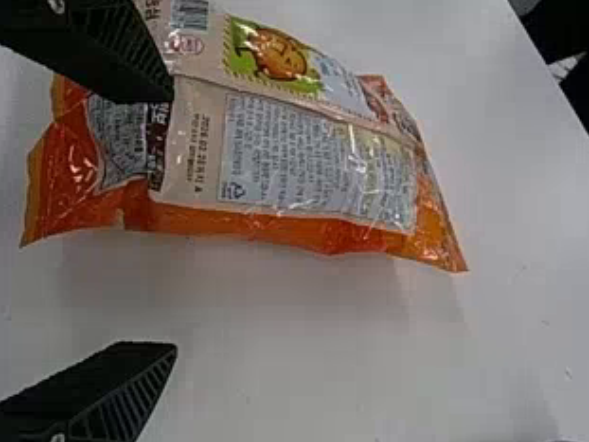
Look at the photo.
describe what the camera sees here A black two-finger gripper is at the left edge by a shiny orange package with printed labels, lying on a white surface.
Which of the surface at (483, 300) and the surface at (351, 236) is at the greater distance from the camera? That's the surface at (483, 300).
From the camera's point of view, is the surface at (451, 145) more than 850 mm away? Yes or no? No
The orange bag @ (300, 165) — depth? The camera is 202 mm from the orange bag @ (300, 165).
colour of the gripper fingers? Black
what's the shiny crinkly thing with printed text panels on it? It's a plastic snack-style package, seen from its printed label side.
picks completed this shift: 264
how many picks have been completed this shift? 264 picks have been completed this shift.
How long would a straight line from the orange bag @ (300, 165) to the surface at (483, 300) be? I'd say 173 mm.
